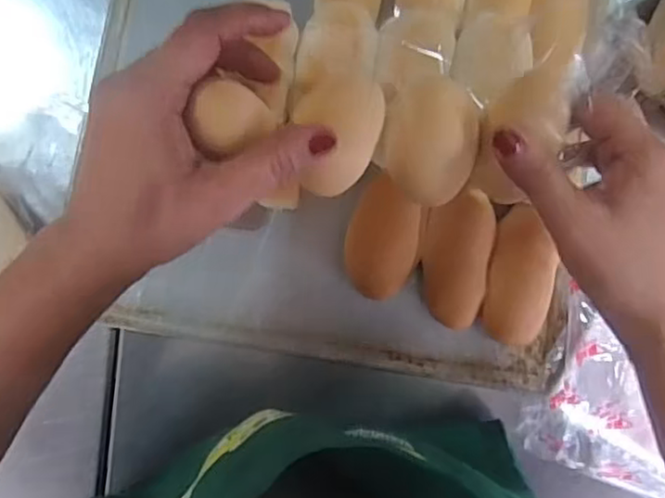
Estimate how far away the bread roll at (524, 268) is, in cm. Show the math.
Endpoints: (532, 208), (505, 345)
Actual size ≈ 8.9 cm
Size in pixels = √((532 − 505)² + (345 − 208)²) = 140 px
Focal length ≈ 630 px
Distance from the camera = focal length × actual size / size in pixels = 630 × 8.9 / 140 = 40.0 cm
